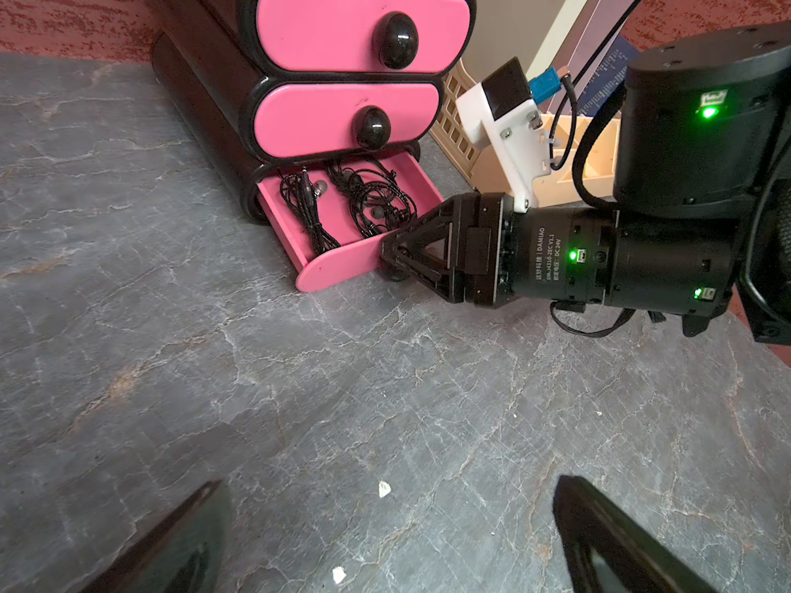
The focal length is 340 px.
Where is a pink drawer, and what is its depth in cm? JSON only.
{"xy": [304, 115], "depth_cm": 24.1}
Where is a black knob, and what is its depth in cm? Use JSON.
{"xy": [396, 32], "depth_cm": 21.9}
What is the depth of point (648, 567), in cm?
6.3
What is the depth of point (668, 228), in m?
0.177
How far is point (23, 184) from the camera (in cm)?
25.2
